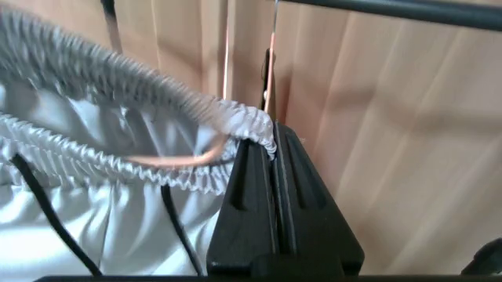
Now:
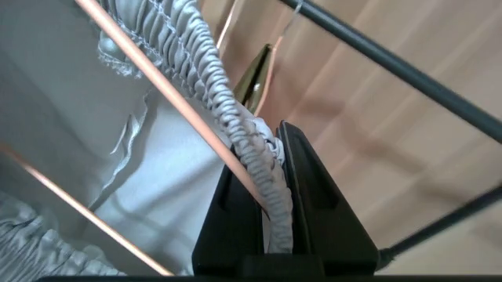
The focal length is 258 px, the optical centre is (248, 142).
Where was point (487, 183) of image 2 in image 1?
out of view
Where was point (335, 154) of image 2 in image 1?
[386, 142]
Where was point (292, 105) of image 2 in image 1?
[319, 104]
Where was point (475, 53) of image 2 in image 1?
out of view
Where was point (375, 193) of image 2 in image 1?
[451, 173]
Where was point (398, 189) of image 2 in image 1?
[479, 159]
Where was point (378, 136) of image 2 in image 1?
[430, 106]
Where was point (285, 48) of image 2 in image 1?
[292, 48]
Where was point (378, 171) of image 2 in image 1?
[445, 146]
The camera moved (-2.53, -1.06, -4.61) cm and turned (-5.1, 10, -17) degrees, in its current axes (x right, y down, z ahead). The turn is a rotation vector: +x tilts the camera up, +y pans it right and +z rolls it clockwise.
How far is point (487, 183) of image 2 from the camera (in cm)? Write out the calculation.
In image 1: out of view, so can't triangulate
Depth by eye ≈ 61.0 cm
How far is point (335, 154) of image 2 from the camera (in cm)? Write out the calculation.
In image 1: (386, 142)
Lens distortion: small
Without the rotation = (386, 142) rotated by (5.1, -10, 17) degrees = (331, 151)
Parallax in x = 331 - 335 = -4 px, too small to triangulate
Depth by eye ≈ 71.3 cm
